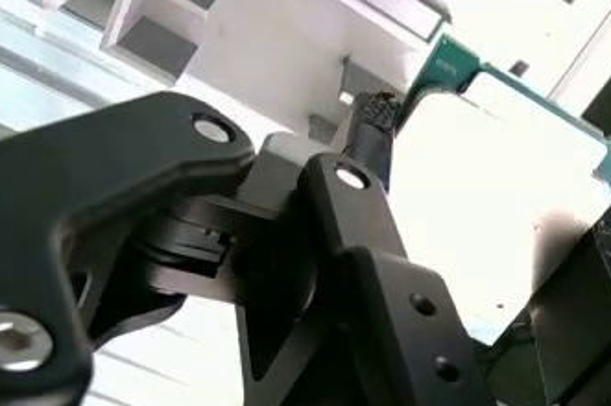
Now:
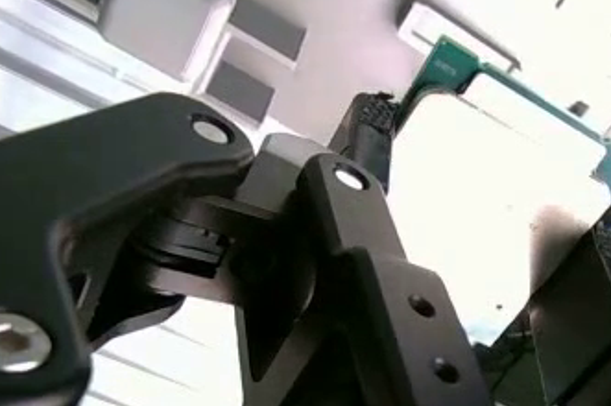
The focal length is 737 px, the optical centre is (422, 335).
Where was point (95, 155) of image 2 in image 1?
on the gripper
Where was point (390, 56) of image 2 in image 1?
[319, 13]
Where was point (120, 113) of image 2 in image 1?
on the gripper
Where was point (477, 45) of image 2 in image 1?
out of view
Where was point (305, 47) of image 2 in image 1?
out of view
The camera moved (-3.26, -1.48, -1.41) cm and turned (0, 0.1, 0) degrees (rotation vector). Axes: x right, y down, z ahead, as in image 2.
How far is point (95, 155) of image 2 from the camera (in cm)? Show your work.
Same point in image 1: it moves with the camera, so can't triangulate
Depth by eye ≈ 8.8 cm
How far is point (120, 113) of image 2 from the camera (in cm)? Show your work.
Same point in image 1: it moves with the camera, so can't triangulate
Depth by eye ≈ 9.8 cm
